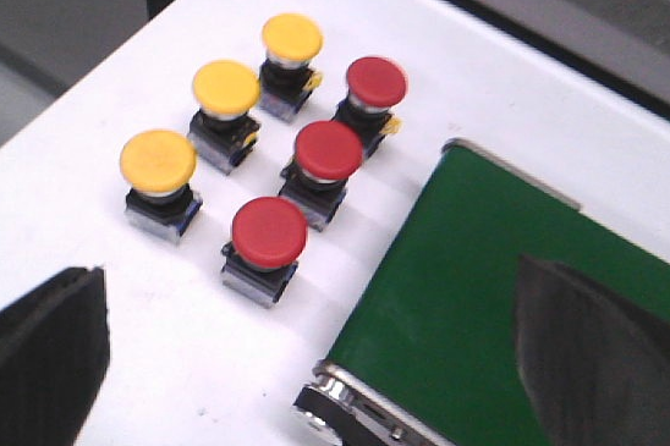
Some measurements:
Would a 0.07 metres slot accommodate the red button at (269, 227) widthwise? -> Yes.
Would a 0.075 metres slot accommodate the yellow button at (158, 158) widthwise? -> Yes.
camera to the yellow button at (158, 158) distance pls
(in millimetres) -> From the viewpoint of this photo, the yellow button at (158, 158) is 308 millimetres away.
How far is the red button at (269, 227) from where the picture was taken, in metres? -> From the viewpoint of this photo, the red button at (269, 227) is 0.298 metres away.
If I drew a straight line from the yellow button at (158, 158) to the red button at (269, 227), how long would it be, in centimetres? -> The red button at (269, 227) lies at a distance from the yellow button at (158, 158) of about 6.8 centimetres.
